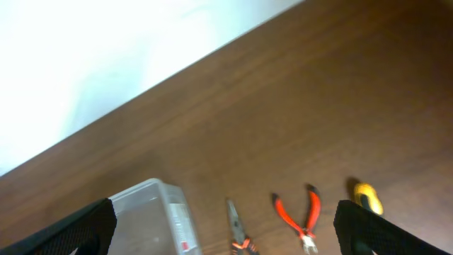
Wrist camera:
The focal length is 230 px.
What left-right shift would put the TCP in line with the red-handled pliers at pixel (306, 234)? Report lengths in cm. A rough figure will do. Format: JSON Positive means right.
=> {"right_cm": 14}
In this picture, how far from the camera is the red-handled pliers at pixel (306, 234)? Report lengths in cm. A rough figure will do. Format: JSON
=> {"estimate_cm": 39}
